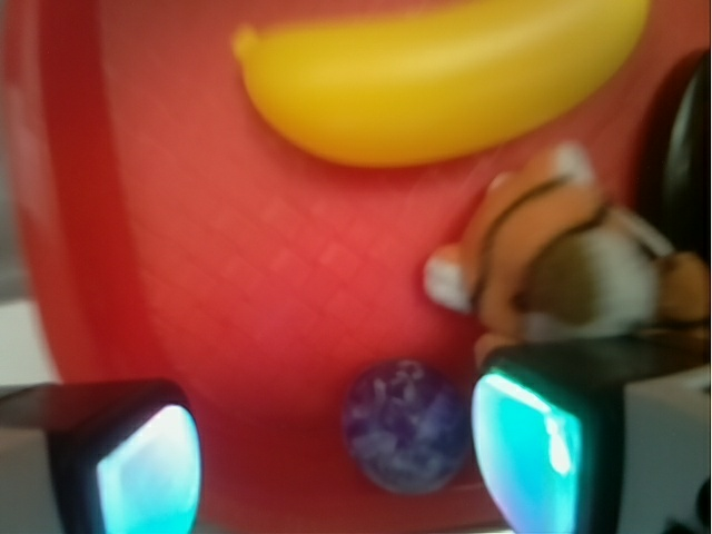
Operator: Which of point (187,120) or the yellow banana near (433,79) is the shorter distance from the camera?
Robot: yellow banana near (433,79)
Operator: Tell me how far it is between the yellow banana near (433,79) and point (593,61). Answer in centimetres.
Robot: 3.4
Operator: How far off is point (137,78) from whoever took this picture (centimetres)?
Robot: 8.7
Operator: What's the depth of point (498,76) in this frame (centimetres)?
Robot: 7.0
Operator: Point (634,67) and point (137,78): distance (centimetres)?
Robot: 12.4
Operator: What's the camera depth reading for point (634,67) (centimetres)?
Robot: 8.2
